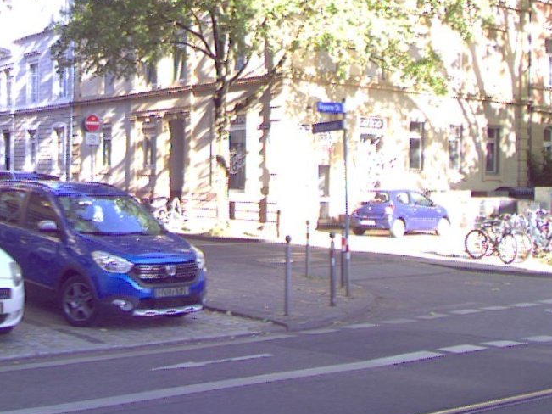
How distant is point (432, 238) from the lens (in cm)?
2399

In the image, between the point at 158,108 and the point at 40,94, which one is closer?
the point at 158,108

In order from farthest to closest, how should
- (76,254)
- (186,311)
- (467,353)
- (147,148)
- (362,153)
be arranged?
(147,148) → (362,153) → (186,311) → (76,254) → (467,353)

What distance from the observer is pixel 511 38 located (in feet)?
125

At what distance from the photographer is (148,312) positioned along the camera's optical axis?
1060cm

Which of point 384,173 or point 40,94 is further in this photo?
point 40,94

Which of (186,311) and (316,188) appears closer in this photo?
(186,311)

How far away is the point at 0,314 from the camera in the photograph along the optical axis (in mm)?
8259

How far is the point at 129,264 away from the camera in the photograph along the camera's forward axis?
9.61 m

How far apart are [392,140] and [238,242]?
1261 centimetres

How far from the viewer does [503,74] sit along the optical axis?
37.8m

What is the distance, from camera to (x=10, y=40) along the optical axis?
42718mm

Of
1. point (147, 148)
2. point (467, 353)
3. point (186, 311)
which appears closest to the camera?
point (467, 353)

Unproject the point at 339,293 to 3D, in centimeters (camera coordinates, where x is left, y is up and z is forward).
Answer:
(-85, -120, 1267)

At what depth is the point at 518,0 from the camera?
38105 mm

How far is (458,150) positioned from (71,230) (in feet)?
90.2

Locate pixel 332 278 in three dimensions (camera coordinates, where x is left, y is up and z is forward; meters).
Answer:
(-0.88, -1.15, 14.70)

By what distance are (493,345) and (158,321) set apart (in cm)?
359

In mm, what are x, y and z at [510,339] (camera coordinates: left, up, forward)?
(-2261, -1272, 9170)

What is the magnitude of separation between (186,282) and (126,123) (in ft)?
84.6

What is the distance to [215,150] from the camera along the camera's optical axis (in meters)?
26.1

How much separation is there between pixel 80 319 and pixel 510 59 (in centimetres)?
3153

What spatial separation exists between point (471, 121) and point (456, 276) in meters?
21.1
